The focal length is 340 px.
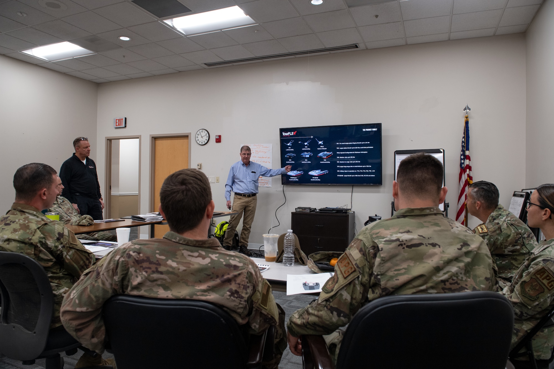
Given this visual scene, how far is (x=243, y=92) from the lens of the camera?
5711 mm

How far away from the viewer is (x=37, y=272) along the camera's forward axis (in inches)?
52.9

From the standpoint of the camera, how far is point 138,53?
5230 mm

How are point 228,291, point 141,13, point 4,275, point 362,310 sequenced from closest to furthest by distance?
point 362,310, point 228,291, point 4,275, point 141,13

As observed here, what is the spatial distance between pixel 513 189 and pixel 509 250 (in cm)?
289

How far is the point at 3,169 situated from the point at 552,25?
727 cm

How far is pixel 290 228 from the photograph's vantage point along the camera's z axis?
5.25m

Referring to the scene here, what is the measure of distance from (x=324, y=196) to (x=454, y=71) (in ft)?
7.98

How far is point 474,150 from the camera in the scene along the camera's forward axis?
4461 millimetres

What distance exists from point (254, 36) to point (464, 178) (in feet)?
10.8

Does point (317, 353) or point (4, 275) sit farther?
point (4, 275)

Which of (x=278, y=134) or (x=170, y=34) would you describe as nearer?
(x=170, y=34)

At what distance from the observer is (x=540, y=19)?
366cm

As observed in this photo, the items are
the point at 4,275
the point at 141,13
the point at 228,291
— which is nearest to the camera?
the point at 228,291

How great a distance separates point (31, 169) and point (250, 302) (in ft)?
4.35

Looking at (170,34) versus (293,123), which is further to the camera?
(293,123)

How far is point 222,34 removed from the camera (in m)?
4.52

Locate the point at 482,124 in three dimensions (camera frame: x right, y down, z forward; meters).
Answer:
(2.64, -0.77, 4.42)

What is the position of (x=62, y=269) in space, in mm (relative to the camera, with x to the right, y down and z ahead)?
(-971, 385, 1557)

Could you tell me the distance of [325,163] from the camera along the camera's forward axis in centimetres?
507

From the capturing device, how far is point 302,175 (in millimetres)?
5234

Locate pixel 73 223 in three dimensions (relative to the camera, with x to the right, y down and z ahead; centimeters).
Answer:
(-183, 35, 309)

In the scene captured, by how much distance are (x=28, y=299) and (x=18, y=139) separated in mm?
5228
